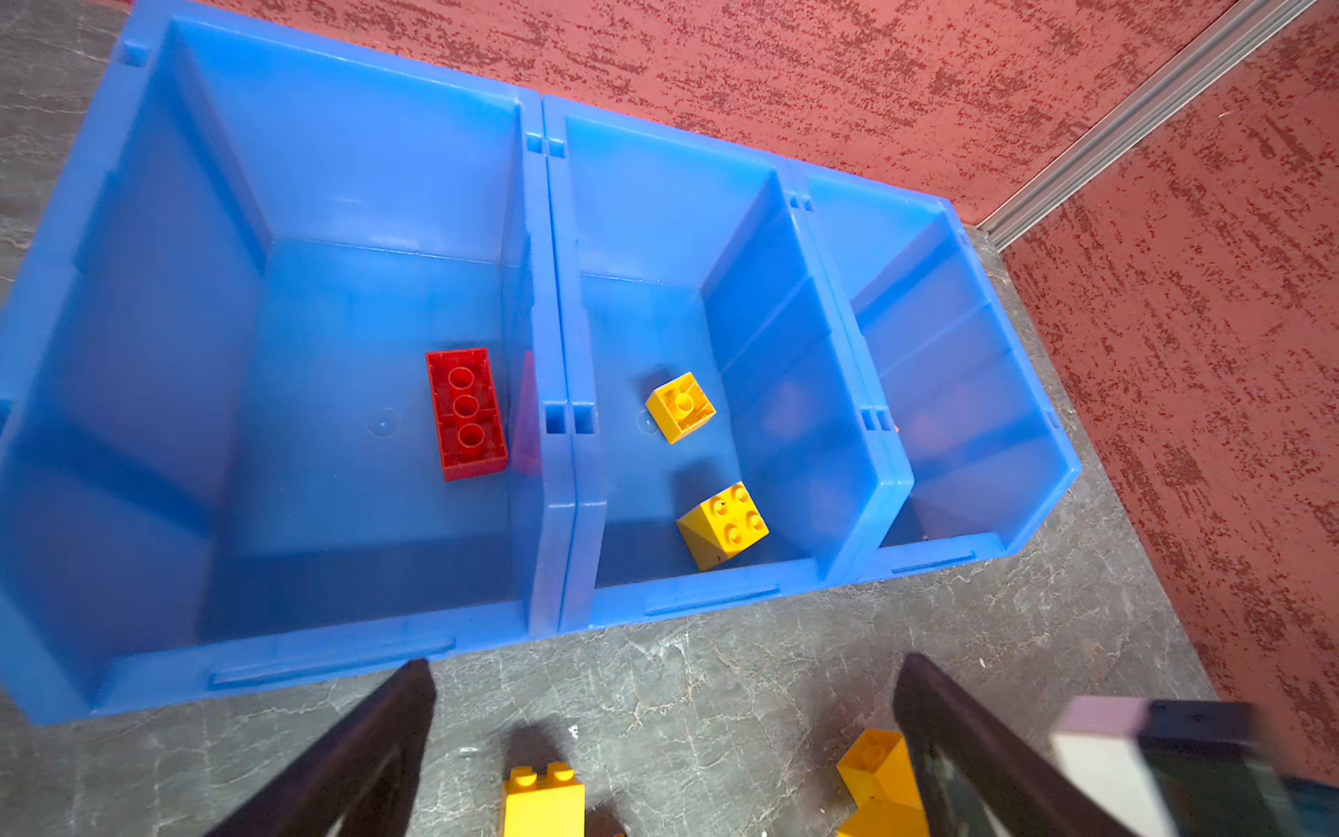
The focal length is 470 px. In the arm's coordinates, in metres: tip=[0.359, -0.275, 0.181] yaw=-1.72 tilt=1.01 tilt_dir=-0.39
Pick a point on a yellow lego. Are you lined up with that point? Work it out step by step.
Yellow lego: pixel (722, 527)
Where the gripper would land if lowered straight down: (537, 688)
Error right in the picture: about 0.085 m
Error up in the picture: about 0.071 m
Picture right, in the arm's axes = (cos(yaw), sin(yaw)) = (cos(-1.72), sin(-1.72)) = (-0.149, -0.989)
Picture up, in the arm's axes = (-sin(yaw), cos(yaw)) = (0.989, -0.149)
Move = error right * picture right + error up * picture up = 0.085 * (-0.149, -0.989) + 0.071 * (0.989, -0.149) = (0.058, -0.095) m
Target = tip + move = (0.359, -0.275) + (0.058, -0.095) = (0.417, -0.370) m
Length of the move = sqrt(0.058^2 + (-0.095)^2) = 0.111 m
Lined up (within 0.02 m)? 0.111 >= 0.02, so no
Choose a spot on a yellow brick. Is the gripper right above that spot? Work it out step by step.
Yellow brick: pixel (541, 800)
Where the gripper would land if lowered straight down: (537, 688)
Error right in the picture: about 0.002 m
Error up in the picture: about -0.038 m
Picture right, in the arm's axes = (cos(yaw), sin(yaw)) = (cos(-1.72), sin(-1.72)) = (-0.149, -0.989)
Picture up, in the arm's axes = (-sin(yaw), cos(yaw)) = (0.989, -0.149)
Move = error right * picture right + error up * picture up = 0.002 * (-0.149, -0.989) + (-0.038) * (0.989, -0.149) = (-0.038, 0.004) m
Target = tip + move = (0.359, -0.275) + (-0.038, 0.004) = (0.321, -0.271) m
Length of the move = sqrt((-0.038)^2 + 0.004^2) = 0.038 m
Lined up (within 0.02 m)? 0.038 >= 0.02, so no
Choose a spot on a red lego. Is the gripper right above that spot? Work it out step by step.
Red lego: pixel (471, 443)
Where the gripper would land if lowered straight down: (537, 688)
Error right in the picture: about -0.051 m
Error up in the picture: about 0.110 m
Picture right, in the arm's axes = (cos(yaw), sin(yaw)) = (cos(-1.72), sin(-1.72)) = (-0.149, -0.989)
Picture up, in the arm's axes = (-sin(yaw), cos(yaw)) = (0.989, -0.149)
Move = error right * picture right + error up * picture up = -0.051 * (-0.149, -0.989) + 0.110 * (0.989, -0.149) = (0.116, 0.034) m
Target = tip + move = (0.359, -0.275) + (0.116, 0.034) = (0.475, -0.241) m
Length of the move = sqrt(0.116^2 + 0.034^2) = 0.121 m
Lined up (within 0.02 m)? 0.121 >= 0.02, so no
